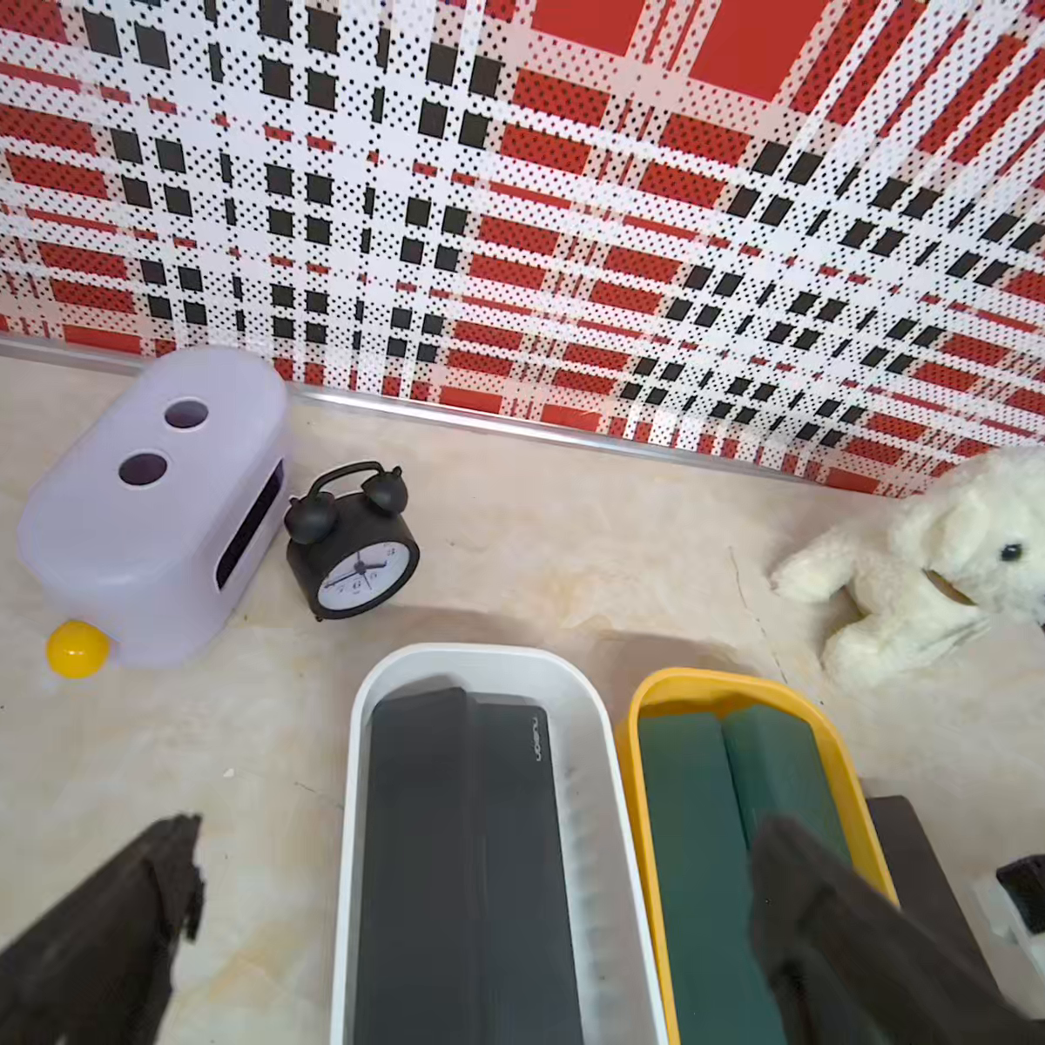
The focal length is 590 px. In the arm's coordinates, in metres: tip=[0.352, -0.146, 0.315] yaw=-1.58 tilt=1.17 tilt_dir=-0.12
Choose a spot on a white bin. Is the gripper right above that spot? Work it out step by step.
White bin: at (619, 999)
Going straight down, the gripper lands at: (343, 966)
Offset right in the picture ≈ 0.153 m
Offset up in the picture ≈ -0.011 m
Picture right, in the arm's axes = (cos(yaw), sin(yaw)) = (cos(-1.58), sin(-1.58)) = (-0.009, -1.000)
Picture up, in the arm's axes = (-sin(yaw), cos(yaw)) = (1.000, -0.009)
Move = offset right × picture right + offset up × picture up = 0.153 × (-0.009, -1.000) + (-0.011) × (1.000, -0.009) = (-0.012, -0.153) m
New position = tip + move = (0.352, -0.146) + (-0.012, -0.153) = (0.340, -0.299) m
Distance to move = √((-0.012)² + (-0.153)²) = 0.153 m
Lined up (within 0.02 m)? 0.153 ≥ 0.02, so no
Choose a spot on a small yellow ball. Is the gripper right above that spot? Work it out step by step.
Small yellow ball: at (79, 647)
Going straight down, the gripper lands at: (343, 966)
Offset right in the picture ≈ -0.162 m
Offset up in the picture ≈ 0.132 m
Picture right, in the arm's axes = (cos(yaw), sin(yaw)) = (cos(-1.58), sin(-1.58)) = (-0.009, -1.000)
Picture up, in the arm's axes = (-sin(yaw), cos(yaw)) = (1.000, -0.009)
Move = offset right × picture right + offset up × picture up = -0.162 × (-0.009, -1.000) + 0.132 × (1.000, -0.009) = (0.133, 0.161) m
New position = tip + move = (0.352, -0.146) + (0.133, 0.161) = (0.485, 0.015) m
Distance to move = √(0.133² + 0.161²) = 0.209 m
Lined up (within 0.02 m)? 0.209 ≥ 0.02, so no
